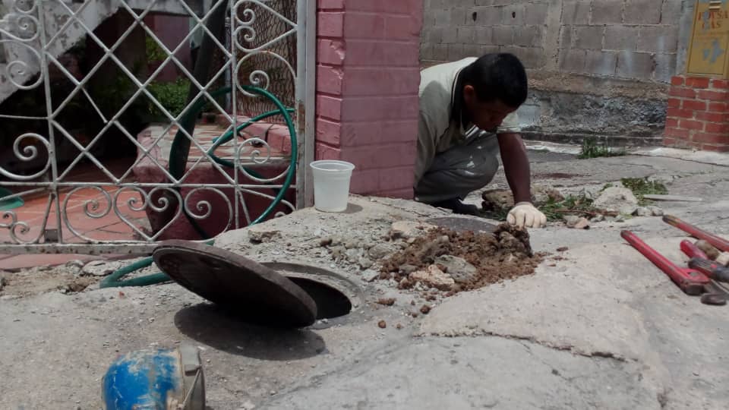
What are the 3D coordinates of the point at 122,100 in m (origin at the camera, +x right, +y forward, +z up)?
(-2.57, 6.59, 1.11)

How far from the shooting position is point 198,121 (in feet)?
19.1

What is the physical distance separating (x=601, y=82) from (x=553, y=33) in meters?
0.96

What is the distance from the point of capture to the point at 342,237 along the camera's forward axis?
2.50 metres

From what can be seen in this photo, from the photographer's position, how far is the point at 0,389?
153cm

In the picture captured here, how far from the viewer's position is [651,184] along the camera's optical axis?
13.1 ft

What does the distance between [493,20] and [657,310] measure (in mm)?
7311

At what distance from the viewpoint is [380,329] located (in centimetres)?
190

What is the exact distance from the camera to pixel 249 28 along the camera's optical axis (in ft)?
8.85

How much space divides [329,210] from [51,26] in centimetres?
324

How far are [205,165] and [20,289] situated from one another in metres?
1.03

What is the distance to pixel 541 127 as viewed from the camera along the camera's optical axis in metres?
8.09

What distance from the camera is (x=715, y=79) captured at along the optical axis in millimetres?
5402

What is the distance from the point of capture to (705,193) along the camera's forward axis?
3.76 metres

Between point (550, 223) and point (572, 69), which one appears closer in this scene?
point (550, 223)

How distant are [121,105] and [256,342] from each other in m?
5.53

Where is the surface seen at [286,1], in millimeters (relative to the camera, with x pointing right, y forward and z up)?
(-481, 3832, 1255)

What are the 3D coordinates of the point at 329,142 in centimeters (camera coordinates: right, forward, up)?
(-16, 284, 29)

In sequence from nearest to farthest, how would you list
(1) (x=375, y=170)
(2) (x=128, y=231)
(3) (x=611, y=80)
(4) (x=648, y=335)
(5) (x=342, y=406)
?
(5) (x=342, y=406)
(4) (x=648, y=335)
(1) (x=375, y=170)
(2) (x=128, y=231)
(3) (x=611, y=80)

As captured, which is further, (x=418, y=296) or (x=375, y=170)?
(x=375, y=170)

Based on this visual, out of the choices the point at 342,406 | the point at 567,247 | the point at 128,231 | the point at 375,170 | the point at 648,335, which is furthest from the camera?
the point at 128,231

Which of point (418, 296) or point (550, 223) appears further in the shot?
point (550, 223)

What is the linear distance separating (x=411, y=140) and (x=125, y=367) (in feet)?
6.38
